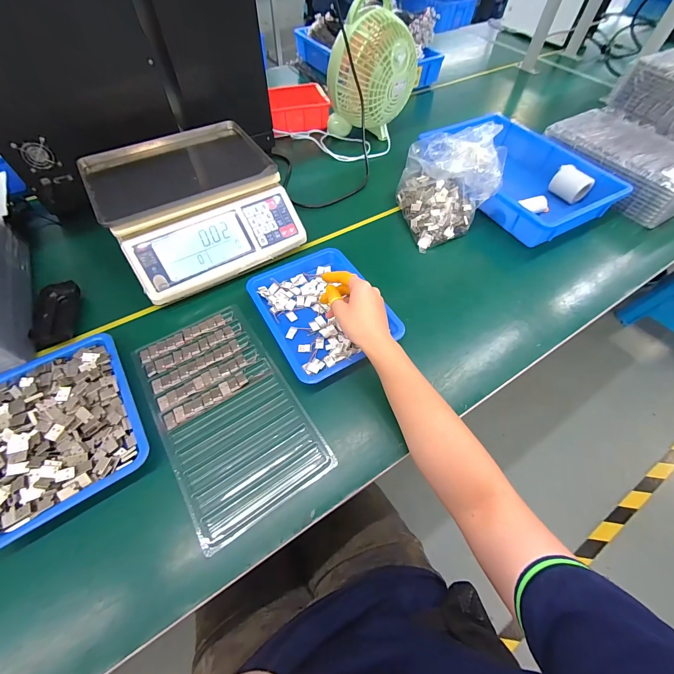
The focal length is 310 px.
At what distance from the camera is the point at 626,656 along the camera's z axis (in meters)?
0.18

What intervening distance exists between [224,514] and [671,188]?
0.93 metres

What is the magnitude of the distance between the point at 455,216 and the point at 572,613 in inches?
22.58

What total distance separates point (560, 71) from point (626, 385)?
4.145ft

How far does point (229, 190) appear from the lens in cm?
51.8

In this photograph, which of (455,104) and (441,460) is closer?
(441,460)

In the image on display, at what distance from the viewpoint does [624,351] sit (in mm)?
1330

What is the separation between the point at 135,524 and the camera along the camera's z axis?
37.4 cm

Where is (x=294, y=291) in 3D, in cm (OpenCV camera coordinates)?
(-7.1, -7.6, 52.0)

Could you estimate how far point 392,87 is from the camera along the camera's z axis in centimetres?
69.7

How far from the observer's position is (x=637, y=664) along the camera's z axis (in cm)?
17.9

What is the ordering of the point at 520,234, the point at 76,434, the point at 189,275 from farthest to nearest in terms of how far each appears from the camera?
the point at 520,234, the point at 189,275, the point at 76,434

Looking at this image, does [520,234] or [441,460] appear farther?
[520,234]

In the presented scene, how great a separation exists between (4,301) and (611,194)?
102.9 cm

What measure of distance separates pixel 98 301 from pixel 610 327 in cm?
180.1

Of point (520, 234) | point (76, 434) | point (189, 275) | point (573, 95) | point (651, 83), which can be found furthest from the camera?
point (573, 95)

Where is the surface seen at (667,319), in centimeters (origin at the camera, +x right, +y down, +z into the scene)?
(138.4, -7.3, 130.8)

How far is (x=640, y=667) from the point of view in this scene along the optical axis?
0.18m

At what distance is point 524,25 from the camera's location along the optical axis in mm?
1244

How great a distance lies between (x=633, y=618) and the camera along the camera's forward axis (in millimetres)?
201

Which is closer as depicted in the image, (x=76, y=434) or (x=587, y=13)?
(x=76, y=434)

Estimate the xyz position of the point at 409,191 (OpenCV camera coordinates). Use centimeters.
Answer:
(14.9, -29.9, 64.1)

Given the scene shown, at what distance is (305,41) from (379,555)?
4.643 feet
